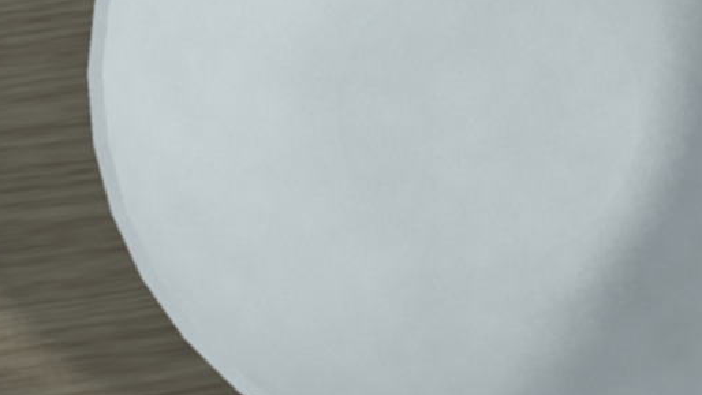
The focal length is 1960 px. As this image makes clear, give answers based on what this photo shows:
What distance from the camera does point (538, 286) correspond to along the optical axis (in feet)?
1.454

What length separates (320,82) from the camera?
45.1 centimetres

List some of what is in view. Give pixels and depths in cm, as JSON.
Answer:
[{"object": "bowl", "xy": [503, 148], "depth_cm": 44.9}]

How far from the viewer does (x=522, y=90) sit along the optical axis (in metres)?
0.452

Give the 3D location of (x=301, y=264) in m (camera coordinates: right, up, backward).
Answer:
(-0.011, -0.015, -0.439)

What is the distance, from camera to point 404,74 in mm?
452

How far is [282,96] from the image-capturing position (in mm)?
450

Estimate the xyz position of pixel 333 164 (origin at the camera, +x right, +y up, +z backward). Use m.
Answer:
(-0.004, 0.007, -0.448)

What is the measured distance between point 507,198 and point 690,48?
0.181 feet

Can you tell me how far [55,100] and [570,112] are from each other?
11.9cm

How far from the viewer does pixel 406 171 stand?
448 millimetres

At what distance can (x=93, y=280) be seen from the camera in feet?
1.468

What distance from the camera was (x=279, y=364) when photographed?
418 mm
